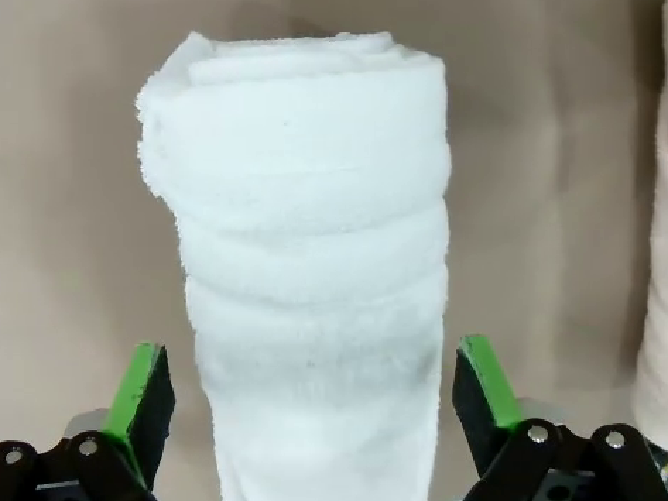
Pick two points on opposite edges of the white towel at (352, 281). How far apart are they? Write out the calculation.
Real size ≈ 7.2 cm
Opposite edges: (185, 283), (446, 281)
Apparent size = √((446 - 185)² + (283 - 281)²) = 261 px
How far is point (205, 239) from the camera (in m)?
0.124
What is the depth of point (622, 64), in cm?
18.0
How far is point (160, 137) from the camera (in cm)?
11.9
